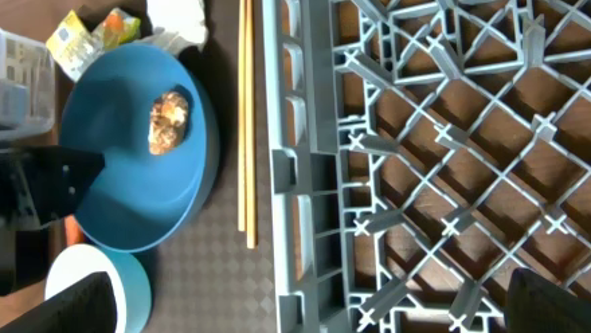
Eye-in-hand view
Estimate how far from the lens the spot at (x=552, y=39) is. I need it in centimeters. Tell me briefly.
Depth: 28.4 centimeters.
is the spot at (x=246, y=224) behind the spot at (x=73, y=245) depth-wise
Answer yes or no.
no
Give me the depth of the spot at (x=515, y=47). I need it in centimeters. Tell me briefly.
I'd say 29.5 centimeters.
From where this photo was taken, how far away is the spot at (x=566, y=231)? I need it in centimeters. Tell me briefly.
The depth is 28.4 centimeters.
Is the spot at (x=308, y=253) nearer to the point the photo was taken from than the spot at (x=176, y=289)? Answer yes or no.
yes
